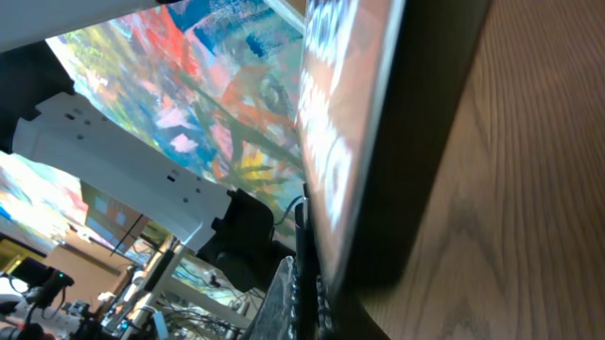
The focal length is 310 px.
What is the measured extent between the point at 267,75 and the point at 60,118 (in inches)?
26.27

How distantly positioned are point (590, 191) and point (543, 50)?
20.0 centimetres

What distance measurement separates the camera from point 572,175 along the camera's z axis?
233 millimetres

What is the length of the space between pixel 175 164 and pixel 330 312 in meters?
0.291

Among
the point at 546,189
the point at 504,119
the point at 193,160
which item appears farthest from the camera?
the point at 193,160

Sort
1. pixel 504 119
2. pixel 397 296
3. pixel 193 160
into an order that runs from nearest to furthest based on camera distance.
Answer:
pixel 397 296 → pixel 504 119 → pixel 193 160

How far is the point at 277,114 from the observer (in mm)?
992

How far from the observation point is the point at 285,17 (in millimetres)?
741

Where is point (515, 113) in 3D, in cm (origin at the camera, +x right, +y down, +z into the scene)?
(22.3, -5.6, 31.4)

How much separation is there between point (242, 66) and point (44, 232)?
3.736 m

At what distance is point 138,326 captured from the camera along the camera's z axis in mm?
1173

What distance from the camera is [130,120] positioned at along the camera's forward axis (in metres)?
1.280

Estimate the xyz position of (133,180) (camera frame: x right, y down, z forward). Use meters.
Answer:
(-0.158, 0.012, 0.291)

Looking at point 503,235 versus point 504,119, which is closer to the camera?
point 503,235

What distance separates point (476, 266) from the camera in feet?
0.820

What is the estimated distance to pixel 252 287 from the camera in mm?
345

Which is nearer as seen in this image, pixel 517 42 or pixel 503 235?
pixel 503 235

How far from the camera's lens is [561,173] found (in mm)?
239

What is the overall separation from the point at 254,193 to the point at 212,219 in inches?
42.43

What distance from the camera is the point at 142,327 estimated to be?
1.182 m

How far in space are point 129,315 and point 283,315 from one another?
4.918 feet

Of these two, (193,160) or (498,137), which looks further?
(193,160)

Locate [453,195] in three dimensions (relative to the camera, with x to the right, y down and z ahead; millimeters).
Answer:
(159, 28, 317)
